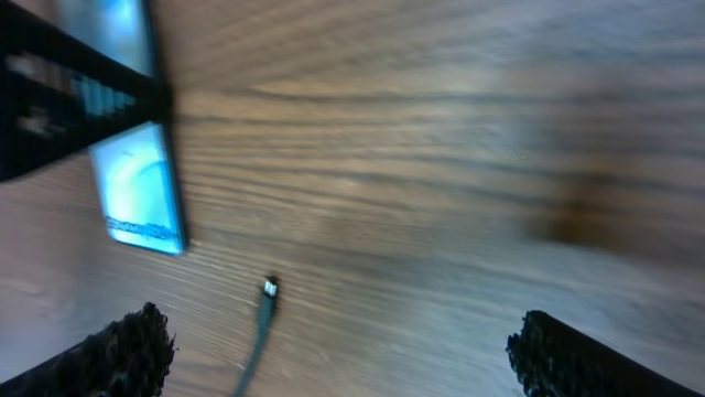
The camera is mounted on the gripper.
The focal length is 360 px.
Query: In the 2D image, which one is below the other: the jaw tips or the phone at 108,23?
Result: The jaw tips
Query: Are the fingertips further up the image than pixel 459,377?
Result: Yes
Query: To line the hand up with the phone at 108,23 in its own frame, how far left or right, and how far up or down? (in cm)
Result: Left by 13.5 cm, then up by 7.7 cm
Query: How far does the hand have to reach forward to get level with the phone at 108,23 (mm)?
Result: Approximately 147 mm
